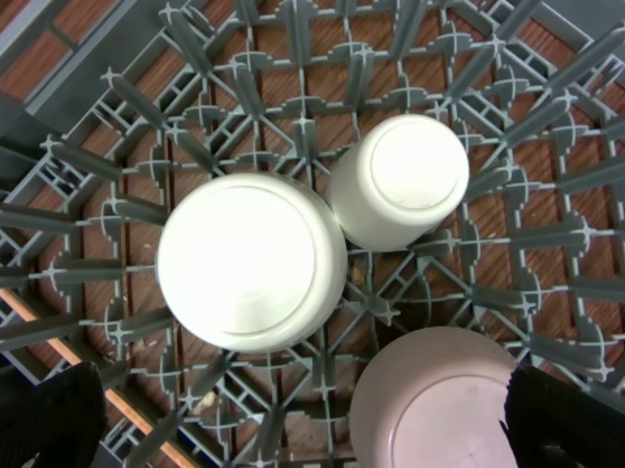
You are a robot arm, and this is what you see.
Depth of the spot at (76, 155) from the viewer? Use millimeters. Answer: 270 millimetres
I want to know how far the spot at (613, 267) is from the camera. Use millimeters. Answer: 318 millimetres
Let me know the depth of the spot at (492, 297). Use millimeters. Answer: 279 millimetres
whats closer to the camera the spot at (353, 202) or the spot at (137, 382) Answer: the spot at (353, 202)
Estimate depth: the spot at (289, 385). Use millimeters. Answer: 311 millimetres
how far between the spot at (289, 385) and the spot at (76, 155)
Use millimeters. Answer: 217 millimetres
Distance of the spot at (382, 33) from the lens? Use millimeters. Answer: 334 millimetres
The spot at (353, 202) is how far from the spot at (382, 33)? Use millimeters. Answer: 177 millimetres
